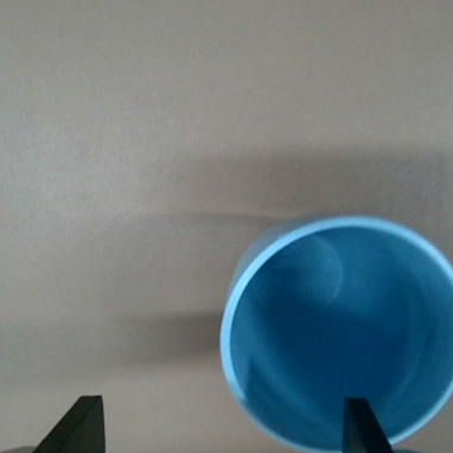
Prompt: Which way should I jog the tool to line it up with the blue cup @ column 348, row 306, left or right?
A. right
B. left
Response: A.

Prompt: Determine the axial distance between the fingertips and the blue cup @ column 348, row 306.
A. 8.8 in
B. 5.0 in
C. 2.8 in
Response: C.

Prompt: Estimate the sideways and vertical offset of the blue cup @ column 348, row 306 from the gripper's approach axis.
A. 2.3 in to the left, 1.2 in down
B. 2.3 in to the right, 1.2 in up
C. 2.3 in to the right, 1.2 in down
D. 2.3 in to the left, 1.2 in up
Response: B.

